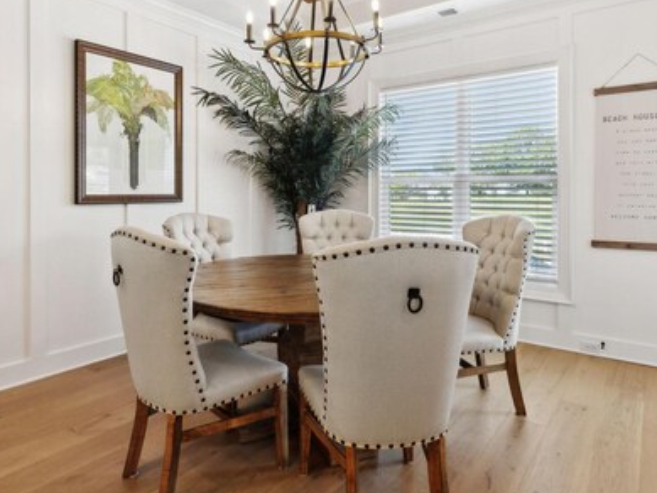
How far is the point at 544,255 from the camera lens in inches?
152

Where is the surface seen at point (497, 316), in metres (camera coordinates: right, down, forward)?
(0.88, 0.36, 2.63)

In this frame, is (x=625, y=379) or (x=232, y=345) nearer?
(x=232, y=345)

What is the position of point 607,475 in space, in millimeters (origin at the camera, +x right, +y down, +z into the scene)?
(1137, 926, 2142)

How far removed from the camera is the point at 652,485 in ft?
6.81

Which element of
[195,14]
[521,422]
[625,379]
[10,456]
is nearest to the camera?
[10,456]

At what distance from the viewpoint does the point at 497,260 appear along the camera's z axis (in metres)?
2.69

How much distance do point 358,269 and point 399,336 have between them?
25 cm

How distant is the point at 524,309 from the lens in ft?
13.0

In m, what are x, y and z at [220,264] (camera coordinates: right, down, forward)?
(-0.66, 0.10, 2.91)

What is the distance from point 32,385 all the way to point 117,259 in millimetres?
1779

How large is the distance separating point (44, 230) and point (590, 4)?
4085 mm

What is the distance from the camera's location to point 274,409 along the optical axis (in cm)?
208

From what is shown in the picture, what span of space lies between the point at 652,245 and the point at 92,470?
3552 mm

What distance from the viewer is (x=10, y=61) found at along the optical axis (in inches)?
109

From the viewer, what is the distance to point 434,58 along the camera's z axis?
4161 mm

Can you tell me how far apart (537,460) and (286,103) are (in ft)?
12.1

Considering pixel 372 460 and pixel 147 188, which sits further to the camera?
pixel 147 188

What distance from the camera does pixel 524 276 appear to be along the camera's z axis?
2.49m

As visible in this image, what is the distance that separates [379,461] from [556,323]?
7.27 feet

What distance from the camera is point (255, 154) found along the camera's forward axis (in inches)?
172

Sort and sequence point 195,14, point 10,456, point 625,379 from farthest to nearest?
point 195,14 → point 625,379 → point 10,456

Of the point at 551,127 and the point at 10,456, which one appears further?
the point at 551,127
